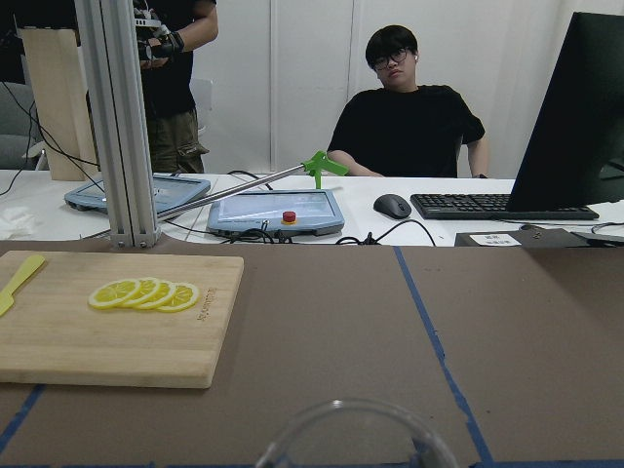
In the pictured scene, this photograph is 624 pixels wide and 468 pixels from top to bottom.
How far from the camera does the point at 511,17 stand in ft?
7.827

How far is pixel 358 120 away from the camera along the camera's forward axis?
5.955 ft

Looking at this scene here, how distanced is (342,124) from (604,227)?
1067 millimetres

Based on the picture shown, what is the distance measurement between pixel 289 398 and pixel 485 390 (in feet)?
0.624

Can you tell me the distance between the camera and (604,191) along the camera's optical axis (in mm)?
833

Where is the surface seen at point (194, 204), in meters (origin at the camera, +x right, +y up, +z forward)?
(-0.265, 0.063, 1.008)

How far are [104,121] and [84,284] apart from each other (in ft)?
0.708

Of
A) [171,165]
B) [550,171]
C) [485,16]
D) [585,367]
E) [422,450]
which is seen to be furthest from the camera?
[485,16]

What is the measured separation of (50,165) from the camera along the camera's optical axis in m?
1.262

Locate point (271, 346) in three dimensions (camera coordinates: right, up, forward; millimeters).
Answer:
(-45, -124, 488)

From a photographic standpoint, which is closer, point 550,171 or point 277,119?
point 550,171

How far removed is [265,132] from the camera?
2.565 metres

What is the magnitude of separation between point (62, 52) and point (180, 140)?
53.7 centimetres

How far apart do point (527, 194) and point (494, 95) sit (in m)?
2.031

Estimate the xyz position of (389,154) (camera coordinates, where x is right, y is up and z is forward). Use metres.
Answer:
(0.299, 0.306, 1.769)

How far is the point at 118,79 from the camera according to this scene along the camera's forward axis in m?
0.578

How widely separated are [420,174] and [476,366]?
1.368 m

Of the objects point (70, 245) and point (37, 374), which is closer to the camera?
point (37, 374)

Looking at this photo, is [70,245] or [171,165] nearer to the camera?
[70,245]

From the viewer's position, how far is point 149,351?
447mm

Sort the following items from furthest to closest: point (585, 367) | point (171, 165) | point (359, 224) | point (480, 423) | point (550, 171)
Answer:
point (171, 165), point (359, 224), point (550, 171), point (585, 367), point (480, 423)

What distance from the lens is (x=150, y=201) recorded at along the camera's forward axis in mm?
654

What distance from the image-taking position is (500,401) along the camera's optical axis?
1.398ft
